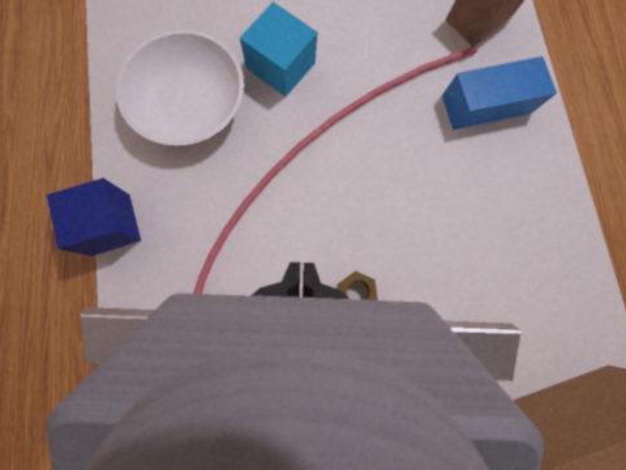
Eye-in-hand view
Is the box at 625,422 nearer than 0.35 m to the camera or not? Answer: Yes
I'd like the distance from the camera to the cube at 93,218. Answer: About 0.23 m.
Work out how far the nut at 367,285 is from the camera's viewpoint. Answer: The nut at 367,285 sits about 0.26 m away.
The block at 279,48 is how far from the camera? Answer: The block at 279,48 sits about 0.26 m away.
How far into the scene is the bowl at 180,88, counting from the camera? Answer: Estimated at 0.28 m.
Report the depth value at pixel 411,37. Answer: Estimated at 0.31 m.
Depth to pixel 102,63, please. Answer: It's about 0.29 m away.
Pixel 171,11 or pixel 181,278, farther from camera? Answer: Pixel 171,11, I'd say.
